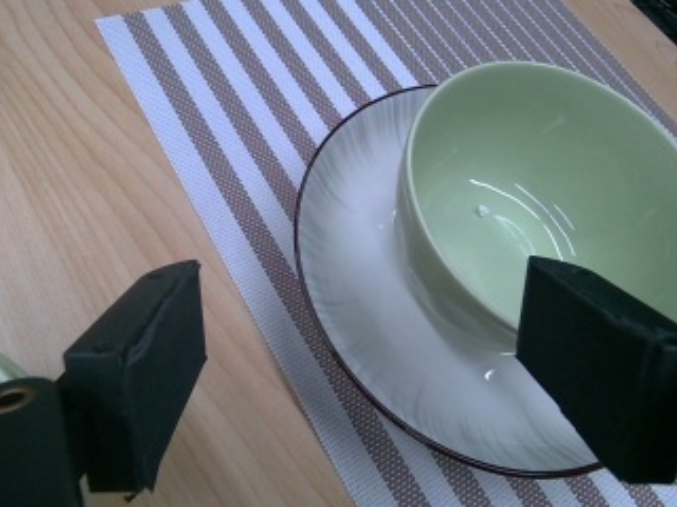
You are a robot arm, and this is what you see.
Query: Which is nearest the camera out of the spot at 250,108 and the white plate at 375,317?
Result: the white plate at 375,317
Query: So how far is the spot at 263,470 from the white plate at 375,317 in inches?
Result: 3.0 inches
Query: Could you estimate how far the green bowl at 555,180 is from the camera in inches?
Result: 8.7 inches
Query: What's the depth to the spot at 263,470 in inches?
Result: 6.9 inches
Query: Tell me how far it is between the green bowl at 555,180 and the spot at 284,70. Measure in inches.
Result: 6.1 inches
